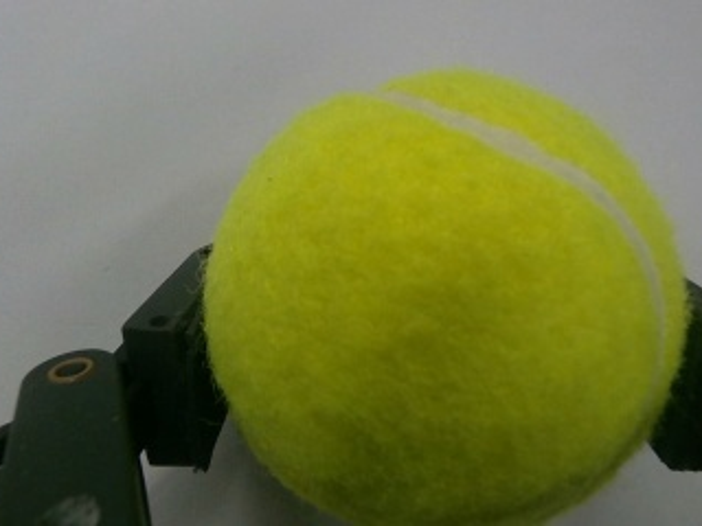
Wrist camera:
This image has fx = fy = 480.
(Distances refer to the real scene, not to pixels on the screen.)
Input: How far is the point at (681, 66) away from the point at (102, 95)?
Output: 16.4 cm
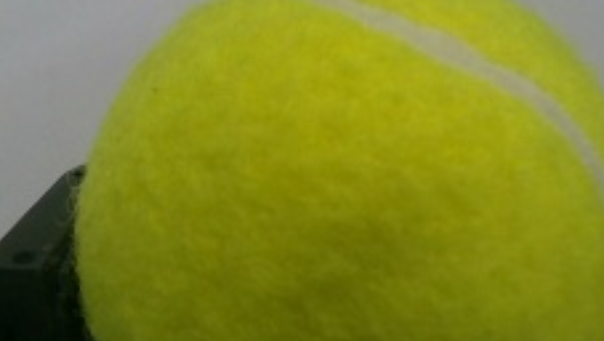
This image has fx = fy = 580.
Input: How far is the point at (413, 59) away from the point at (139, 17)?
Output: 23.0 cm
